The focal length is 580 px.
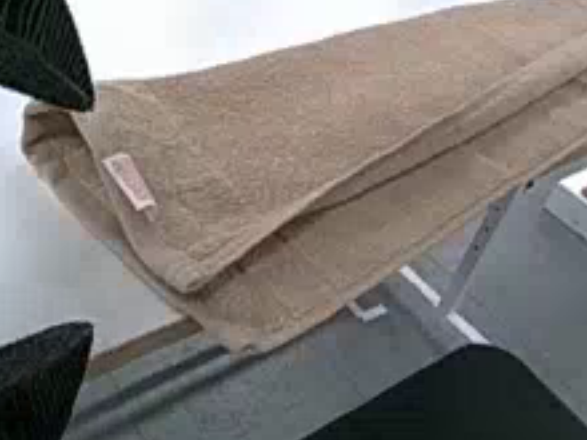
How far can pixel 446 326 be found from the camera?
1.258 metres

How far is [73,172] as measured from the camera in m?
0.281

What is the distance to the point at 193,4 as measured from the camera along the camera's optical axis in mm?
460

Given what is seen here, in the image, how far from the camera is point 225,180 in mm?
292

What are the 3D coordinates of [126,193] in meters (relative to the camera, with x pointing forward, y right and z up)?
(0.259, -0.074, 0.012)

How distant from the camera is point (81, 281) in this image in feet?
0.788

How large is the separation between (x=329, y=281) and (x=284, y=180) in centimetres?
6.6

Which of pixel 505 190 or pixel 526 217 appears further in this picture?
pixel 526 217

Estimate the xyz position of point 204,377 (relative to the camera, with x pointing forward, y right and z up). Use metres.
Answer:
(1.142, -0.175, -0.310)

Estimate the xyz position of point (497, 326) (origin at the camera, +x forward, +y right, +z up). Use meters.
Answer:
(1.389, 0.494, -0.258)

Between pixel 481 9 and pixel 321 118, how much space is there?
298 mm

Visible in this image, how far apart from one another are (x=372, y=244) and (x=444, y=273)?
3.930 feet

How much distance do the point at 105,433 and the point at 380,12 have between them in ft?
2.832

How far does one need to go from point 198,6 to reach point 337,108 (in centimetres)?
16.9

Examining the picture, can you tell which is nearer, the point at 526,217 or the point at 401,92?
the point at 401,92

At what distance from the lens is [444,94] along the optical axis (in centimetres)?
40.8

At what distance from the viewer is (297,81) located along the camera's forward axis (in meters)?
0.382

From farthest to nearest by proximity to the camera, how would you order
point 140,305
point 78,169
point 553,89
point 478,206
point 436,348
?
point 436,348 → point 553,89 → point 478,206 → point 78,169 → point 140,305

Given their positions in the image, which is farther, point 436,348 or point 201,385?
point 436,348

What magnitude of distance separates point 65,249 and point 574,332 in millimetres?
1438

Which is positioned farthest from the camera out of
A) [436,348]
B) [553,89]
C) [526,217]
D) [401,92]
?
[526,217]

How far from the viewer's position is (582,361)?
4.447 ft

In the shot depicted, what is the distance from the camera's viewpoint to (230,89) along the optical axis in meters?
0.358
